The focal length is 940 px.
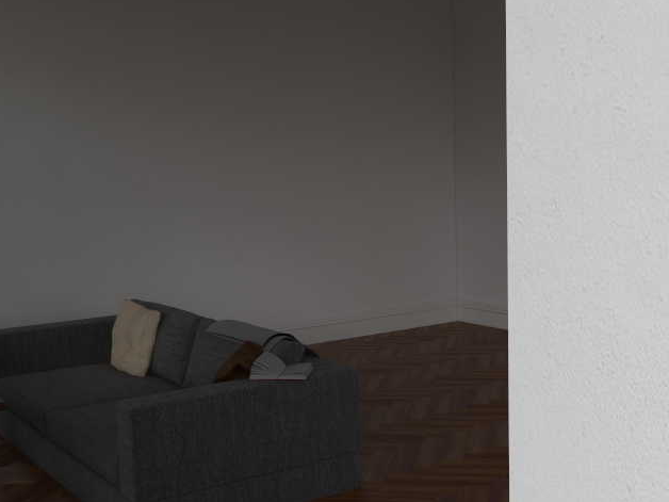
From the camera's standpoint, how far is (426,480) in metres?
4.98

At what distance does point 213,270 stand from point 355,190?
1.66 metres

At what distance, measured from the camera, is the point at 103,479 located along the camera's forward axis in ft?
15.1

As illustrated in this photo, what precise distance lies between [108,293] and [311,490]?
11.8ft

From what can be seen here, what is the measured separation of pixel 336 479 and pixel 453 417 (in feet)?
5.15

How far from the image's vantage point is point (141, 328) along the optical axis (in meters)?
6.03

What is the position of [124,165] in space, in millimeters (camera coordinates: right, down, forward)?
(-1707, -689, 7794)

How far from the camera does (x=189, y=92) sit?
8074 millimetres

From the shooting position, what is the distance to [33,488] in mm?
5094

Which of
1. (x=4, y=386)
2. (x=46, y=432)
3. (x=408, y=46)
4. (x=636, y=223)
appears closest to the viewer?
(x=636, y=223)

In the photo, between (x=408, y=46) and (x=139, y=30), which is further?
(x=408, y=46)

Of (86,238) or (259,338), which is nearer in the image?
(259,338)

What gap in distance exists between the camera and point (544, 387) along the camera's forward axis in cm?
78

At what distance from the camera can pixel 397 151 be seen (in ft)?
30.6

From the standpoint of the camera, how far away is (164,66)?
7.94 metres

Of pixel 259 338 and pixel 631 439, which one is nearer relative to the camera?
pixel 631 439

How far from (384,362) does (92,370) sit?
2.63 m

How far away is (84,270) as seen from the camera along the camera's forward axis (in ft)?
25.1

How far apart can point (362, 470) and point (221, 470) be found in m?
1.02

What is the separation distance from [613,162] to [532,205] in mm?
91

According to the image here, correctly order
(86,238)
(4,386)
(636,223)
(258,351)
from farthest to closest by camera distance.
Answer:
1. (86,238)
2. (4,386)
3. (258,351)
4. (636,223)

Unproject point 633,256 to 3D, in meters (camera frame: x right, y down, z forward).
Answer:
(0.22, 0.00, 0.69)

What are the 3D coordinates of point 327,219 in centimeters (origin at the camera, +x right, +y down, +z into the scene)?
(-6, -30, 892)
